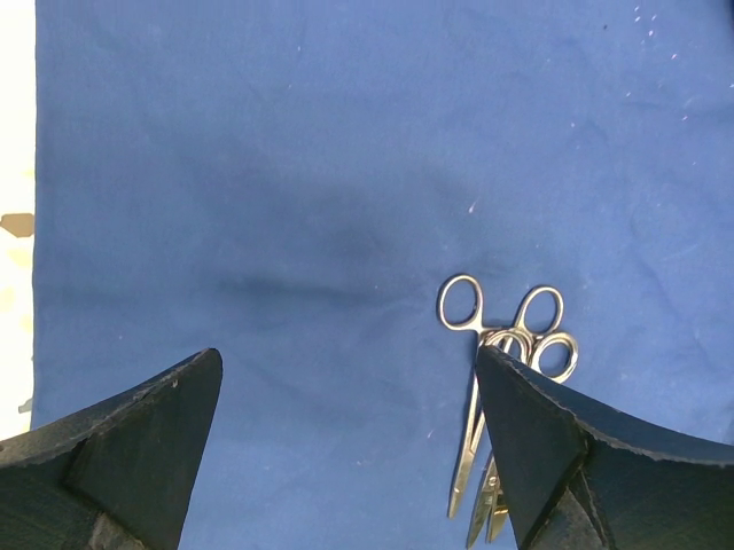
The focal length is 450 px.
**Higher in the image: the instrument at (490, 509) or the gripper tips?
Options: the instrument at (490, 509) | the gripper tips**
the gripper tips

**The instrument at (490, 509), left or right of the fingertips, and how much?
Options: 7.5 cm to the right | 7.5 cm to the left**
7.5 cm to the right

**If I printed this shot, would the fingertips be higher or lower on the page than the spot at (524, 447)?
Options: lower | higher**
higher

